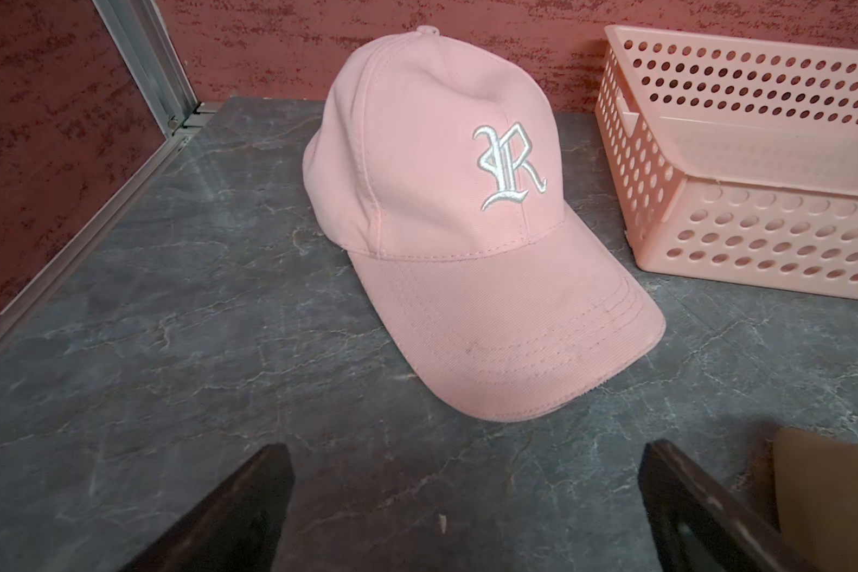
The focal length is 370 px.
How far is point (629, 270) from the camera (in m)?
0.26
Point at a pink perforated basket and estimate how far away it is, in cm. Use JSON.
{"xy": [800, 165], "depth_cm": 35.7}
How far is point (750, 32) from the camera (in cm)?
40.5
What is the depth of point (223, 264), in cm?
24.1
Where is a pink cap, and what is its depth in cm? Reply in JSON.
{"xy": [518, 316], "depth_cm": 18.7}
